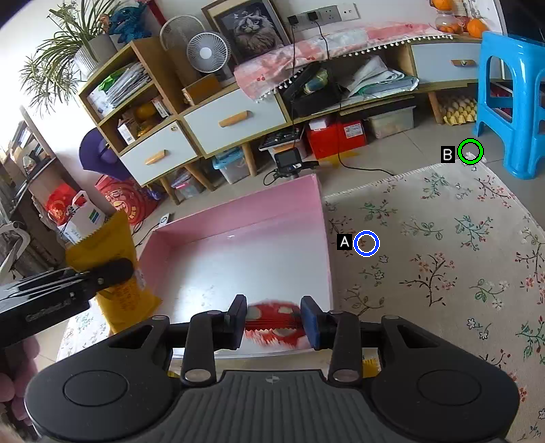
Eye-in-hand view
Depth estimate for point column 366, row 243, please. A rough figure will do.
24 cm
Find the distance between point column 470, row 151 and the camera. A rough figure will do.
68 cm
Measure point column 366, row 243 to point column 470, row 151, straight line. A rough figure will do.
84 cm
